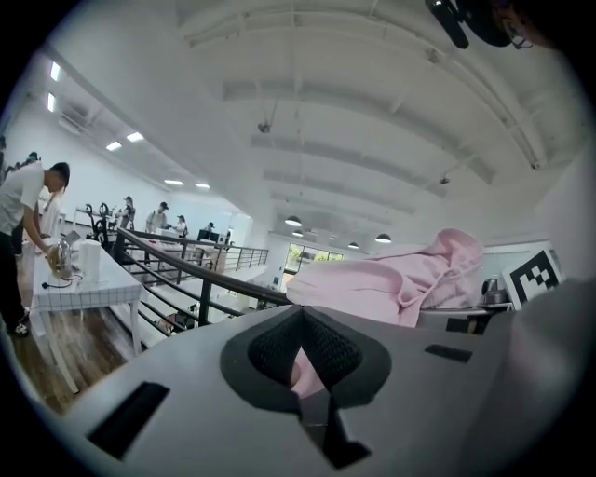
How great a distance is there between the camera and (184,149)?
61.80 inches

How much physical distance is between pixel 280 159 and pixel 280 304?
392.9cm

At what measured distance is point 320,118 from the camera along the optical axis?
7.213 feet

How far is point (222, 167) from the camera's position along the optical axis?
8.588 ft

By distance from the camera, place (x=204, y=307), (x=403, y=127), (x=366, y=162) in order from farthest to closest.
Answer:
(x=366, y=162) > (x=403, y=127) > (x=204, y=307)

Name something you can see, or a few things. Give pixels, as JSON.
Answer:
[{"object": "garment", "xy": [390, 283]}]

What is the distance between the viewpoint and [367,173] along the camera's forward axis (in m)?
3.414

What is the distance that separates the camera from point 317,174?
415.0 cm

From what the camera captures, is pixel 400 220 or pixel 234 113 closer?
pixel 234 113

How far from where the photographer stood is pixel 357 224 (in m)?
6.273

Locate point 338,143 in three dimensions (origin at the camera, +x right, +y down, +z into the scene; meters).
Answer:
(0.855, -2.096, 2.735)

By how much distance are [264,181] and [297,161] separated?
1610 millimetres

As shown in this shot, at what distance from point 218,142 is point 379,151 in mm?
3371

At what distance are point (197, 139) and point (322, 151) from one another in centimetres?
263.8

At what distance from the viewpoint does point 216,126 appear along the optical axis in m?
1.976

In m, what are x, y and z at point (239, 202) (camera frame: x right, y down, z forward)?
(-1.740, -0.993, 3.816)

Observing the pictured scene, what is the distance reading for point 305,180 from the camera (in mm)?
4493

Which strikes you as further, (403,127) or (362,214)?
(362,214)
